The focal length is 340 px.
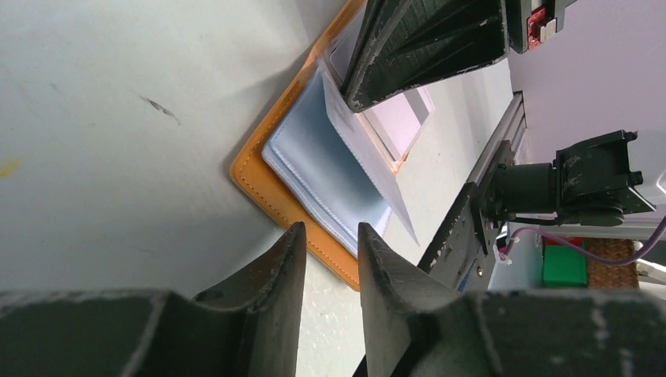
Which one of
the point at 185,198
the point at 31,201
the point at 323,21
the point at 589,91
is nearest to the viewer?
the point at 31,201

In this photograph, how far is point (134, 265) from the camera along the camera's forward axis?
0.346 feet

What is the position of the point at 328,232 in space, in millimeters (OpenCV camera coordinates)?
(-3, 22, 172)

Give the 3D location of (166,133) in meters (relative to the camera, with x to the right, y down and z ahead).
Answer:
(-0.058, -0.019, 0.115)

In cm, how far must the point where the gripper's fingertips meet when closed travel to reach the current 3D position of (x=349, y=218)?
3.4

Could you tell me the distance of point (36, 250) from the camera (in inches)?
3.44

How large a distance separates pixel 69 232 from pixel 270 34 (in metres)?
0.112

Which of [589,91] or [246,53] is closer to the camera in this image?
[246,53]

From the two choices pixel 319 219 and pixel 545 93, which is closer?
pixel 319 219

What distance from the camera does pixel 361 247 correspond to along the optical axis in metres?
0.120

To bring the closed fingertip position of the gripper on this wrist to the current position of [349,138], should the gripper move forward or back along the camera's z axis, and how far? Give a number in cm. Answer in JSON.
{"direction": "forward", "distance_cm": 2.8}

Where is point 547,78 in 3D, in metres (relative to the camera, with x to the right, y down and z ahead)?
(0.401, -0.211, 0.631)

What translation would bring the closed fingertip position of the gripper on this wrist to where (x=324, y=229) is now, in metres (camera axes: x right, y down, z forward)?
(-0.003, 0.002, 0.020)

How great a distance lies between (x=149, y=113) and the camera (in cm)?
11.1

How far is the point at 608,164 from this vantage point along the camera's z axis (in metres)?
0.339

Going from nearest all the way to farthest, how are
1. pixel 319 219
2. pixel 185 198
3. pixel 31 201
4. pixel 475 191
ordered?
pixel 31 201, pixel 185 198, pixel 319 219, pixel 475 191

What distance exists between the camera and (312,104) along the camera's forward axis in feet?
0.539

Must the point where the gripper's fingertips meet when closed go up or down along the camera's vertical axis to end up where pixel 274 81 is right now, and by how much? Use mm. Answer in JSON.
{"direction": "up", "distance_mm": 68}

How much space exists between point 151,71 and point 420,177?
21.2 cm

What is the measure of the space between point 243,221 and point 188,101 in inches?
1.97

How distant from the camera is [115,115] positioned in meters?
0.103

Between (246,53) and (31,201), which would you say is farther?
(246,53)

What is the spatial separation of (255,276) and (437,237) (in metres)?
0.243

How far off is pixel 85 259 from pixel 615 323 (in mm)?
117

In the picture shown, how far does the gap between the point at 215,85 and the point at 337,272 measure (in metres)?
0.108

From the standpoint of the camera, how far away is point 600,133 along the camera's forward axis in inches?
24.75

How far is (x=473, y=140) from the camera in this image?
0.399 m
